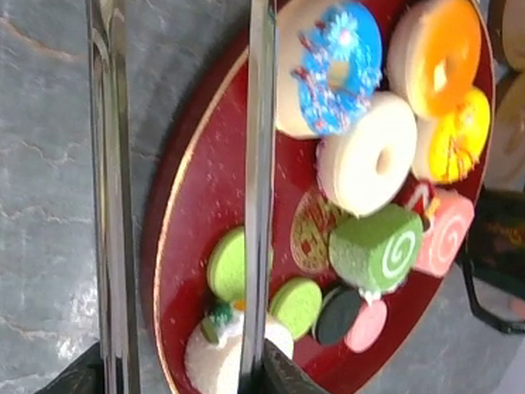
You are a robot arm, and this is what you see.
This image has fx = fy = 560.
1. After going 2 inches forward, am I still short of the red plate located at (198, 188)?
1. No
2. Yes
2. Yes
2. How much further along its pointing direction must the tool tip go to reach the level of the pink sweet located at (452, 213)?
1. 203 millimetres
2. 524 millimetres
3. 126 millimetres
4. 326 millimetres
1. 203 millimetres
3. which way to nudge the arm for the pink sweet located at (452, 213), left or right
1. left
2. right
2. right
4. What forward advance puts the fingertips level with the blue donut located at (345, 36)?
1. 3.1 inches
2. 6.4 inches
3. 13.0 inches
2. 6.4 inches
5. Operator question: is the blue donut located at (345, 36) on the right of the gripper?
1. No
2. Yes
2. Yes
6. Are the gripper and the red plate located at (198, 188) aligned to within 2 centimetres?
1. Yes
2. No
2. No
